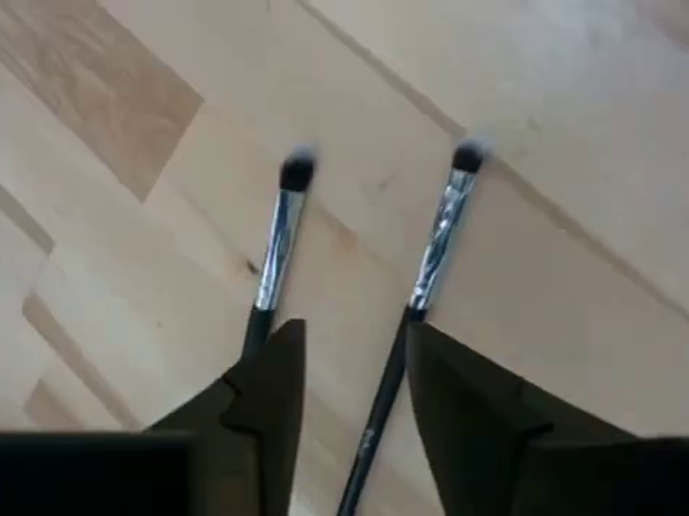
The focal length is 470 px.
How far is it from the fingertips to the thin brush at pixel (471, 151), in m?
It measures 0.061 meters.
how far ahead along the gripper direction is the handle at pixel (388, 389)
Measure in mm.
Roughly 28 millimeters.
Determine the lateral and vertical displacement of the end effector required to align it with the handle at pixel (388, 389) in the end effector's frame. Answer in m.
It's 0.013 meters right and 0.034 meters down in the gripper's frame.
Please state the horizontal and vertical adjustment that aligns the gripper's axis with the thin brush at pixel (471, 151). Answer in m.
It's 0.033 meters right and 0.039 meters up.
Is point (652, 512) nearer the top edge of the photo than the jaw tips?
No.
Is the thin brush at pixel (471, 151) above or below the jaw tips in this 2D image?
The thin brush at pixel (471, 151) appears above the jaw tips in the 2D image.
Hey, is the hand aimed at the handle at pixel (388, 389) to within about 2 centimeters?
no
